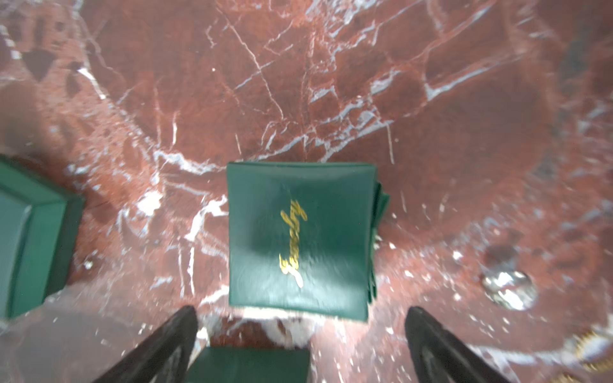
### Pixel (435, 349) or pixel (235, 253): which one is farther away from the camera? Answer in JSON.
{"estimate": "pixel (235, 253)"}

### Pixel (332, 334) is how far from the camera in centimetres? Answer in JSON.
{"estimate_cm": 14.9}

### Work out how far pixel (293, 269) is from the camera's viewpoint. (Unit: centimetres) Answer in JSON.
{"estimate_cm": 12.6}

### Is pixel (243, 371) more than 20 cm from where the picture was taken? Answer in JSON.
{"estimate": false}

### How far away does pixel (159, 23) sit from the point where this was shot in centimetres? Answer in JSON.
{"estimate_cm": 14.4}

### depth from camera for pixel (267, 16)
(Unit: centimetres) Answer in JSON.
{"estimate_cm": 13.3}

